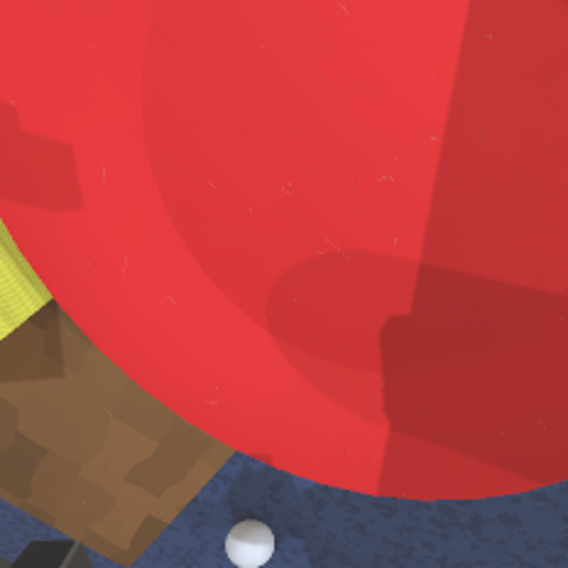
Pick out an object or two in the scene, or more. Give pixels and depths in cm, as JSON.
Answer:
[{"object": "plate", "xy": [405, 77], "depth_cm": 18.3}, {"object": "ball", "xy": [250, 544], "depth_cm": 31.2}]

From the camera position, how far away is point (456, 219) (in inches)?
7.68

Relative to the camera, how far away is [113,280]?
0.827 ft

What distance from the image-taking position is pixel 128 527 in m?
0.383

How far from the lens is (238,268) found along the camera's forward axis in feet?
0.784

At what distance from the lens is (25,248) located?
0.818ft
